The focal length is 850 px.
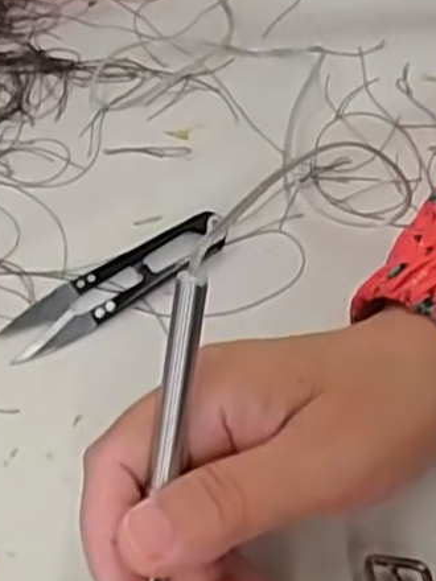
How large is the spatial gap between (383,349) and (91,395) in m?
0.121

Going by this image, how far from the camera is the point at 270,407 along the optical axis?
0.251m

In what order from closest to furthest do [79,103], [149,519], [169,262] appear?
[149,519] → [169,262] → [79,103]

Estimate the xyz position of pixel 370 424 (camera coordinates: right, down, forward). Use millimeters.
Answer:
(42, 37, 248)

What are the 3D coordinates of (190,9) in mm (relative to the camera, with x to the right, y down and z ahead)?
(-14, -148, 432)

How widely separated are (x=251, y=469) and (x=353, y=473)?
2.8 centimetres

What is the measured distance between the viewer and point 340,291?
0.364m

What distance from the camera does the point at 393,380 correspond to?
26.1 cm

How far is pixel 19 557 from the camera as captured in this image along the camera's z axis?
306 millimetres

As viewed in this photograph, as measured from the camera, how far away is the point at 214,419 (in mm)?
249

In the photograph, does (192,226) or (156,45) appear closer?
(192,226)

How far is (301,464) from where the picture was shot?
24.1 cm

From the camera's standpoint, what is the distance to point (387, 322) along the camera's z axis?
0.943ft

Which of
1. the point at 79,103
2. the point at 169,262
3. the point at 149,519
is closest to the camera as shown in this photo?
the point at 149,519

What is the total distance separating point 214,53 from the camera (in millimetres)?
423

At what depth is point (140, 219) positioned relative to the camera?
0.372 m

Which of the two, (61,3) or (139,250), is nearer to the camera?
(139,250)

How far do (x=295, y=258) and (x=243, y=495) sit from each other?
0.153 m

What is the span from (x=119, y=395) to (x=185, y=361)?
10.4cm

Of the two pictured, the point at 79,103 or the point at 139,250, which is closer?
the point at 139,250

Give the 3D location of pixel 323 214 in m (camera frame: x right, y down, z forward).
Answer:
(0.047, -0.034, 0.379)

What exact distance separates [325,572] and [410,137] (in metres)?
0.200

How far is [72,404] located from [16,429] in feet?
0.074
